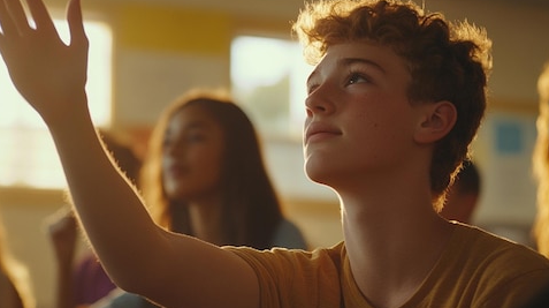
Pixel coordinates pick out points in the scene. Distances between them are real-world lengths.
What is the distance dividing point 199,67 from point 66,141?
14.6ft

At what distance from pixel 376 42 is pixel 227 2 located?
14.3ft

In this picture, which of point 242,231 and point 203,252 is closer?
point 203,252

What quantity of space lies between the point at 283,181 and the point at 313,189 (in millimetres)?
205

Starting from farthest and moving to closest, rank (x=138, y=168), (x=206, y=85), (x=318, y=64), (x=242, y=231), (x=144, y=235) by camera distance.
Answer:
(x=206, y=85) > (x=138, y=168) > (x=242, y=231) > (x=318, y=64) > (x=144, y=235)

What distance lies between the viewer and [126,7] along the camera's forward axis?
5339mm

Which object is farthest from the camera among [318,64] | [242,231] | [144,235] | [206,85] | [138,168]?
[206,85]

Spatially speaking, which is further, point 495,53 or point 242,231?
point 495,53

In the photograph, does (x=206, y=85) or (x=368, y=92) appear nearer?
(x=368, y=92)

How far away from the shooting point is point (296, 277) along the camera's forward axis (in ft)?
4.19

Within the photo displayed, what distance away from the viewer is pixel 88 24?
5.28m

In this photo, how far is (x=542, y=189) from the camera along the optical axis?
2.46m

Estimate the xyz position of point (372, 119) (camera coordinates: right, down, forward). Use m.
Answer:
(0.13, -0.04, 1.24)

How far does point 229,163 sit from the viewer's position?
8.02ft

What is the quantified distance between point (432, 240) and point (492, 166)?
5008 millimetres

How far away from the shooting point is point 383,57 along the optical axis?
130 cm

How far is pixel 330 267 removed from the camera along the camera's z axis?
1332 mm

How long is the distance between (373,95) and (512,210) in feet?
16.9

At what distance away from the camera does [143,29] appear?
5.38m

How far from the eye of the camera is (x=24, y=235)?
5055 millimetres

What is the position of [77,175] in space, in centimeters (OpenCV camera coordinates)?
(-22, 2, 107)

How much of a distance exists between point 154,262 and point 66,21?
302mm

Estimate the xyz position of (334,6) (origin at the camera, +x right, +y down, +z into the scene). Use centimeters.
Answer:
(9, -21, 140)
